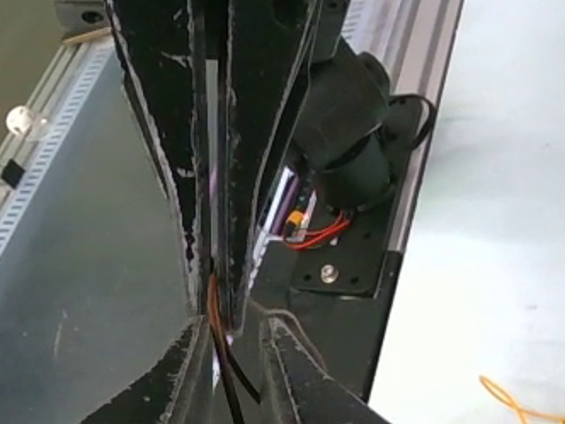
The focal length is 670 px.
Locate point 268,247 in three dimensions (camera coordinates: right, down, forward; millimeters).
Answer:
(-13, 32, 578)

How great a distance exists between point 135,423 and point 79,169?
747 mm

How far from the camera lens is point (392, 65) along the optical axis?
0.645 meters

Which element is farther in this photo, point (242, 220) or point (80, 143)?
point (80, 143)

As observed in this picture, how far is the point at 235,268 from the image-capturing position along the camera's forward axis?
164 mm

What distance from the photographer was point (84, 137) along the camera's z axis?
82.5 centimetres

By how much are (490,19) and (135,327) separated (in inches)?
16.96

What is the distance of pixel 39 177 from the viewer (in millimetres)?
798

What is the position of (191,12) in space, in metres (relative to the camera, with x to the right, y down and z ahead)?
(-0.019, -0.041, 0.139)

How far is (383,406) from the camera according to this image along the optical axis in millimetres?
454

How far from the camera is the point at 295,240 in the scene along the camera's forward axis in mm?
566

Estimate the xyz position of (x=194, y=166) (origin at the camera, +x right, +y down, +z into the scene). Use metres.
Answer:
(-0.020, -0.010, 0.153)

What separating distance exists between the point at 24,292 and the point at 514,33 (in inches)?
21.55

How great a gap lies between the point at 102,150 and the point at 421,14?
1.274 ft

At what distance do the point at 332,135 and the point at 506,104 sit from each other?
18.0 cm

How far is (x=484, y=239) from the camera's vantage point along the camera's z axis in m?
0.499

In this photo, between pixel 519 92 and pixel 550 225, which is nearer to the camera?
pixel 550 225

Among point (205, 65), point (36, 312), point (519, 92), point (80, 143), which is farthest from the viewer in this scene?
point (80, 143)

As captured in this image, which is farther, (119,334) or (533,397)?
(119,334)

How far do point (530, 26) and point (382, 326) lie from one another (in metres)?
0.307

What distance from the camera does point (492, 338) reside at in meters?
0.451

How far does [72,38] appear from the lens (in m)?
0.986

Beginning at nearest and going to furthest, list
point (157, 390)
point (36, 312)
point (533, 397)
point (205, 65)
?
point (157, 390) < point (205, 65) < point (533, 397) < point (36, 312)
